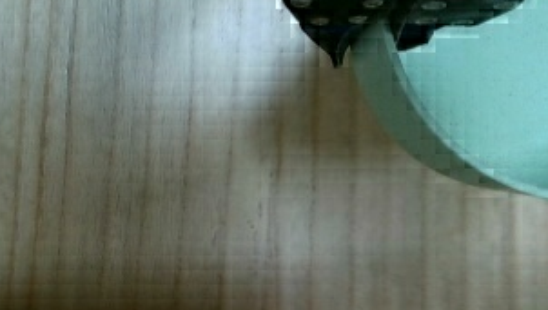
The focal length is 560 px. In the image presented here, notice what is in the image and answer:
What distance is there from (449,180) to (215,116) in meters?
0.121

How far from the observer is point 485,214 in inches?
11.25

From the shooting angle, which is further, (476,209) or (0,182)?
(476,209)

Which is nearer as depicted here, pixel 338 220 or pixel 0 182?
pixel 0 182

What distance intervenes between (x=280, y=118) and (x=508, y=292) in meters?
0.144

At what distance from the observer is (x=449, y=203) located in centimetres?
28.3

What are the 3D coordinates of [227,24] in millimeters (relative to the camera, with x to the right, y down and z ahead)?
(-22, -63, 272)

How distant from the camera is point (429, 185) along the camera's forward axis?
28.3 centimetres

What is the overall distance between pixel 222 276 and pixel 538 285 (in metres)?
0.159

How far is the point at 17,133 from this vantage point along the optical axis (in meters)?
0.250

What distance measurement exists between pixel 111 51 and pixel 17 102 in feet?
0.159

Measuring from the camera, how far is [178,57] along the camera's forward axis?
267 millimetres

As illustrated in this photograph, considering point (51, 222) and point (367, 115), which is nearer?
point (51, 222)

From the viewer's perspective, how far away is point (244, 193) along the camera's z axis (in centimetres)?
26.9

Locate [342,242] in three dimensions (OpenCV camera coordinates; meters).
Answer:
(0.033, 0.043, 0.275)

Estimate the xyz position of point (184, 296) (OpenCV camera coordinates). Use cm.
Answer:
(-4.2, 6.7, 26.1)

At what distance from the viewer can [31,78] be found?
0.829 feet

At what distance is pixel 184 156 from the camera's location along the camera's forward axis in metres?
0.265

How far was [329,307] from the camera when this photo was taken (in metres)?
0.271

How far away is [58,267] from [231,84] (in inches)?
4.60

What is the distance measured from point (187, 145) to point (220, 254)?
5.4cm
